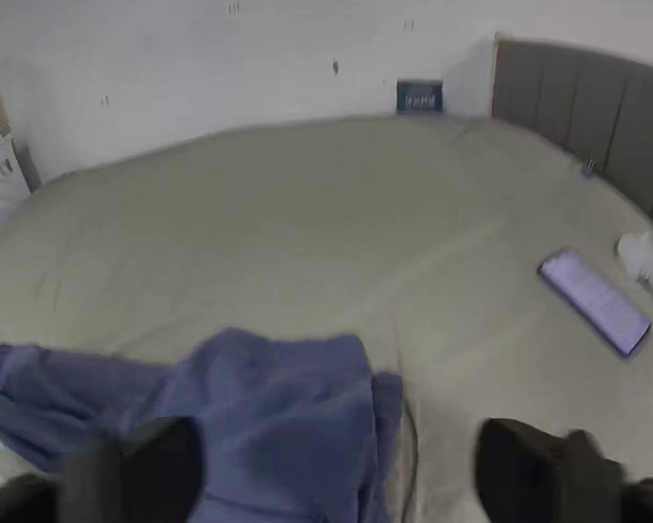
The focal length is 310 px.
- Which is nearer to us in this shot, the spot at (497, 385) or the spot at (78, 341)? Answer in a sentence.
- Between the spot at (497, 385) and the spot at (78, 341), the one that comes first in depth is the spot at (497, 385).
- Which is nearer to us in this shot, the spot at (378, 250) or the spot at (137, 366)? Answer in a sentence.
- Between the spot at (378, 250) and the spot at (137, 366), the one that comes first in depth is the spot at (137, 366).
- Which is nearer to us in this shot, the spot at (296, 281) or the spot at (148, 197)? Answer in a sentence.
- Between the spot at (296, 281) and the spot at (148, 197), the one that comes first in depth is the spot at (296, 281).
- What's the range from the camera to the spot at (313, 254)? Answer in a sentence.
- Along the camera's viewing axis, the spot at (313, 254) is 0.395 metres out.
- dist the spot at (78, 341) to the spot at (148, 197)? Answer in a sentence.
- Measured in 3D, the distance from the spot at (78, 341) to the spot at (148, 197) is 0.426 metres.
